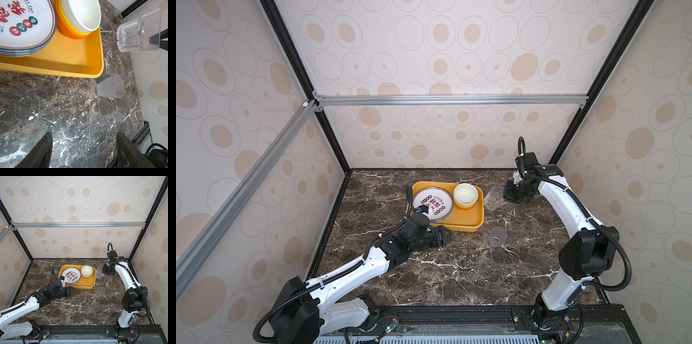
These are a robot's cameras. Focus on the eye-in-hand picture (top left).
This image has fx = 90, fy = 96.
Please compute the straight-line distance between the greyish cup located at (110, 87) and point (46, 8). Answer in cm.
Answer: 26.0
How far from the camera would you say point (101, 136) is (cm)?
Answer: 33.5
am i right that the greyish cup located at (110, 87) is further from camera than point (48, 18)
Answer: Yes
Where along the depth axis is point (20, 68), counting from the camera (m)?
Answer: 0.147
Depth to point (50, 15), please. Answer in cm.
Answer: 22.8
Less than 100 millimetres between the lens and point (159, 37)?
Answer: No
